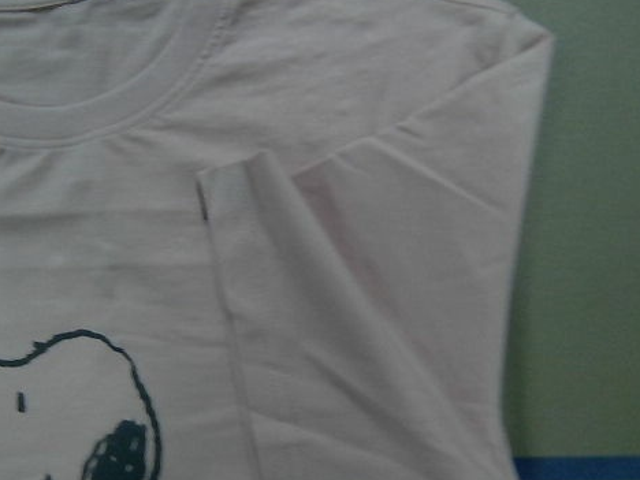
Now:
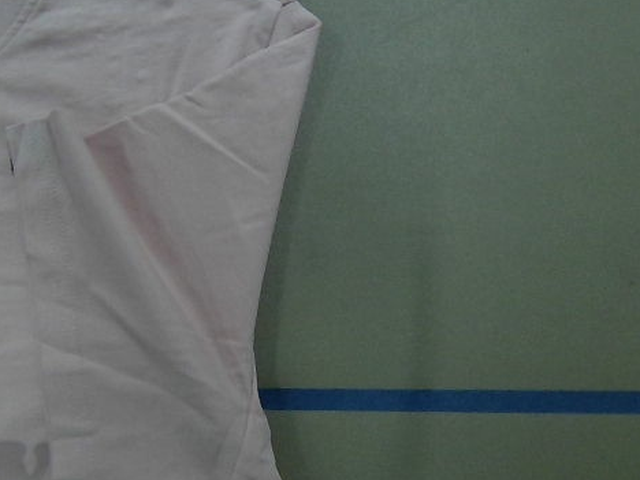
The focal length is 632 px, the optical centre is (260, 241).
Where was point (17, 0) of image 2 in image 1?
[198, 34]
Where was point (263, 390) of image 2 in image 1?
[515, 460]
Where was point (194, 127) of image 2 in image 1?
[408, 162]
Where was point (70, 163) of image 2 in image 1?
[270, 208]
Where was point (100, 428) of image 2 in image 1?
out of view
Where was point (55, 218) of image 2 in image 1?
[257, 269]
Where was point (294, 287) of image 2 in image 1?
[541, 341]
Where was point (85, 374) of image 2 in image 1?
[304, 447]
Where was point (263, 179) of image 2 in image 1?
[494, 217]
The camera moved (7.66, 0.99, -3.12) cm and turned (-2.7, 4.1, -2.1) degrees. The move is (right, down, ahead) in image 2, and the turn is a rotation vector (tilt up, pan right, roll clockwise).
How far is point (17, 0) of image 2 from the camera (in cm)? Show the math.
In image 1: (198, 34)
Lens distortion: small
Without the rotation = (198, 34) rotated by (2.7, -4.1, 2.1) degrees = (159, -5)
Disparity in x = 159 - 17 = 142 px
Pixels from centre = 159 - 260 = -101 px
Depth = (focal length * move right - pixels from centre * move ahead) / disparity = (632 * 7.66 - (-101) * (-3.12)) / 142 = (4841.12 - 315.12) / 142 = 4526 / 142 = 31.9 cm
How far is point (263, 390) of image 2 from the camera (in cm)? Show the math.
In image 1: (515, 460)
Lens distortion: small
Without the rotation = (515, 460) rotated by (2.7, -4.1, 2.1) degrees = (453, 430)
Disparity in x = 453 - 263 = 190 px
Pixels from centre = 453 - 260 = 193 px
Depth = (focal length * move right - pixels from centre * move ahead) / disparity = (632 * 7.66 - 193 * (-3.12)) / 190 = (4841.12 - (-602.16)) / 190 = 5443.28 / 190 = 28.6 cm
